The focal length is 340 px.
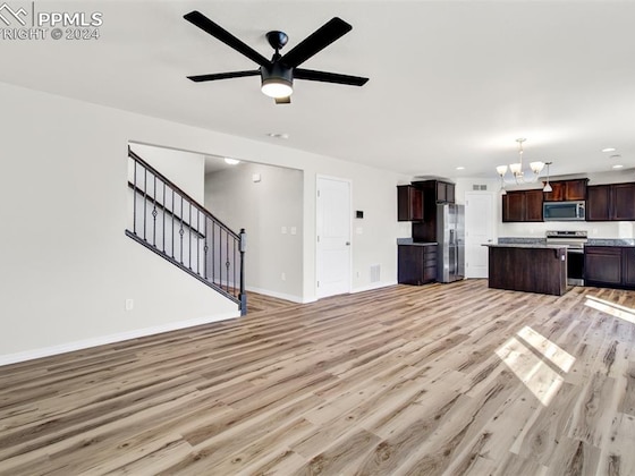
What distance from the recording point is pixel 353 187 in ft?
21.1

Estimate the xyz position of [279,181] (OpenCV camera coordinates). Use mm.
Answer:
(-666, -992, 5962)

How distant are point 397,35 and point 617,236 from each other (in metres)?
7.73

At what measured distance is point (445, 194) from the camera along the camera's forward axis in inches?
309

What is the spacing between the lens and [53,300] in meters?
3.29

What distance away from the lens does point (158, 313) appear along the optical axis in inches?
156

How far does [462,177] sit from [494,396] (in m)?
6.77

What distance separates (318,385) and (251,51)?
92.8 inches

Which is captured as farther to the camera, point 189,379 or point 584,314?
point 584,314

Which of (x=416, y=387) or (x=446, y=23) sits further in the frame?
(x=416, y=387)

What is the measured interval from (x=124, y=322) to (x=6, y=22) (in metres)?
2.77

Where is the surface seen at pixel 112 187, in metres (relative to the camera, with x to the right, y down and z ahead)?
(-2.19, -0.54, 3.64)

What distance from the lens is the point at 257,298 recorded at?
587 cm

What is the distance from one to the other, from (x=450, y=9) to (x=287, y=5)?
0.97m

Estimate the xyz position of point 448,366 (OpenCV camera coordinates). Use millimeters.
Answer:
(1156, 1134, 2938)

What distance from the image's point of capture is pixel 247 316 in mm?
4705

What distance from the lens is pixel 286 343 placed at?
3576mm

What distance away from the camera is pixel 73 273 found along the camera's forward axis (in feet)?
11.1

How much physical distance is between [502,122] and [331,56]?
2.59 meters

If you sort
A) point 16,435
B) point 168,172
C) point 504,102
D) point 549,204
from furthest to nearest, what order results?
point 549,204
point 168,172
point 504,102
point 16,435

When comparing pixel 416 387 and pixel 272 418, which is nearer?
pixel 272 418

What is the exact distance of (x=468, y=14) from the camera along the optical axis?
79.5 inches

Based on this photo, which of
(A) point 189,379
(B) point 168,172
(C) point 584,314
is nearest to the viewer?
(A) point 189,379
